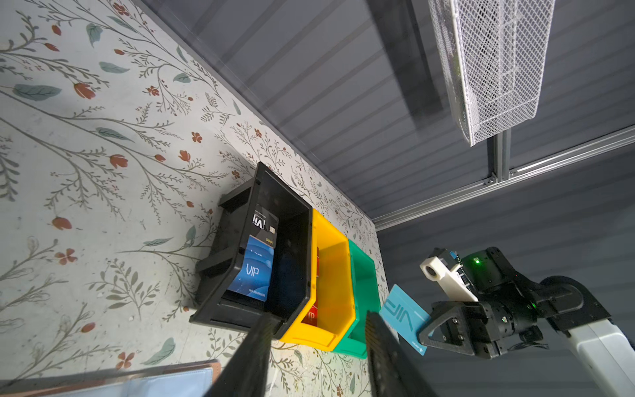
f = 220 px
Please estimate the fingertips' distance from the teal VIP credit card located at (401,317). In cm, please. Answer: 29.9 centimeters.
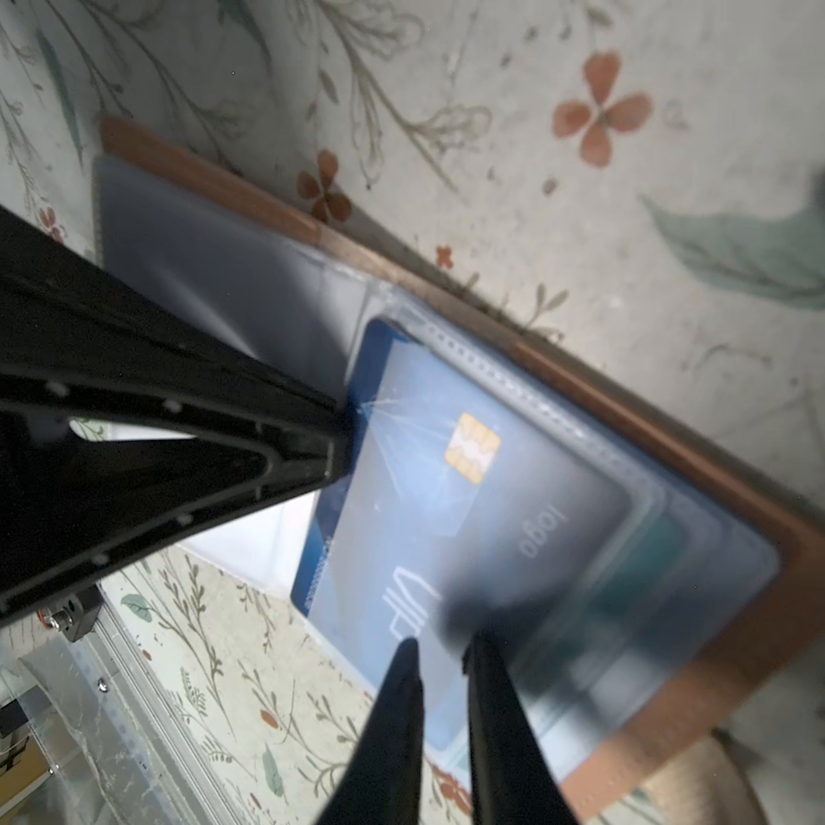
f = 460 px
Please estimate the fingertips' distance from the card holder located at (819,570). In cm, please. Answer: 6.6 centimeters.
